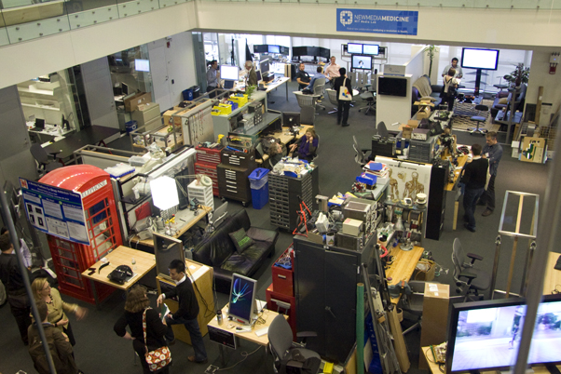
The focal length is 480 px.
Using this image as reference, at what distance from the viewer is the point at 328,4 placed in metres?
10.1

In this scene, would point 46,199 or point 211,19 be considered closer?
point 46,199

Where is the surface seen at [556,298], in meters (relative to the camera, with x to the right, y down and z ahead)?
(2.12, 0.86, 3.66)

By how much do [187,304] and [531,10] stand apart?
7953 mm

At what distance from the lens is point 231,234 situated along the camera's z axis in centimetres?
696

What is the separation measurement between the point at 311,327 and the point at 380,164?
8.53 feet

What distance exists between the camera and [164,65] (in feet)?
41.4

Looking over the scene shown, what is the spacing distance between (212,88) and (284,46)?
347 centimetres

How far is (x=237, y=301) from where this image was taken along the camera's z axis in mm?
5145

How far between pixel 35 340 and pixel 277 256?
375 centimetres

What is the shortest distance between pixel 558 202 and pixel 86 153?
24.0ft

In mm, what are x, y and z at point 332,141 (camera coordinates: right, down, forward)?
(1252, -1094, 11493)

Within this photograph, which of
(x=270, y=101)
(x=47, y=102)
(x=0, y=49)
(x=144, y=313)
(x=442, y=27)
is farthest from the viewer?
(x=270, y=101)

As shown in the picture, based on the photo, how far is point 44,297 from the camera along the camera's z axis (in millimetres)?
4668

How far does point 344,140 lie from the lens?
11.6 metres

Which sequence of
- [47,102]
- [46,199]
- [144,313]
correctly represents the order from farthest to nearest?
[47,102]
[46,199]
[144,313]

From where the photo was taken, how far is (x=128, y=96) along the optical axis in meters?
12.1

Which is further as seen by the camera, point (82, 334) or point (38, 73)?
point (38, 73)

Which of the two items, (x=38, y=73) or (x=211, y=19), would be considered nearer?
(x=38, y=73)

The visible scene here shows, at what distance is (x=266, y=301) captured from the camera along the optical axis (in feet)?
19.6

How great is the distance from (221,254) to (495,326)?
397 cm

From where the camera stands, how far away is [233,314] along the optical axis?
5.21m

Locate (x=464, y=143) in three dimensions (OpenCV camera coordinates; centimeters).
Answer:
(427, -101, 1103)
